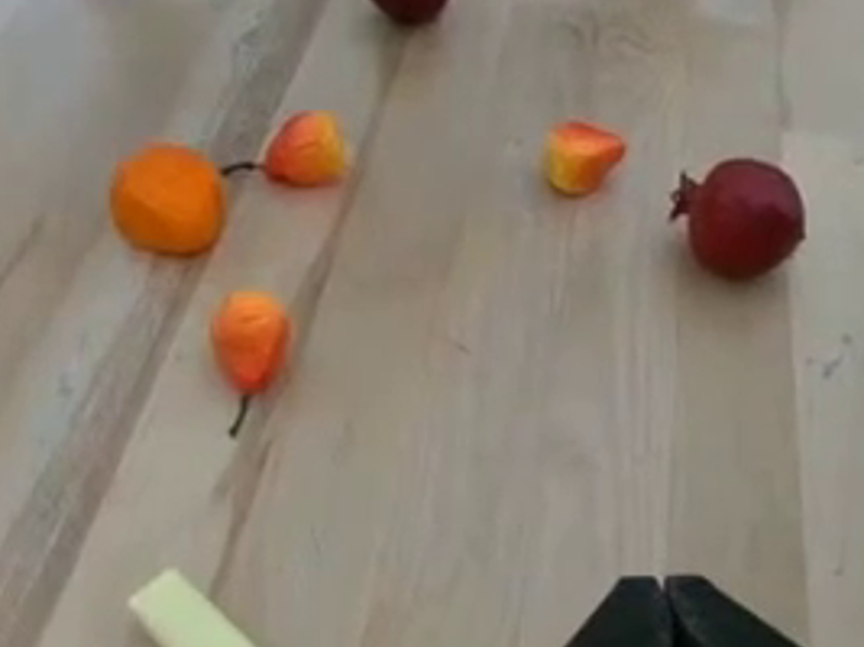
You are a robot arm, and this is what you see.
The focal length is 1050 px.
To pan the camera from the dark red fruit located at (739, 208) toward the small orange fruit located at (166, 186), which way should it turn, left or right?
(1) left
(2) right
Answer: (1)
The arm must reach the dark red fruit located at (739, 208), starting from the small orange fruit located at (166, 186); which direction across the image is that, right or left?
(1) right
(2) left
Answer: (1)
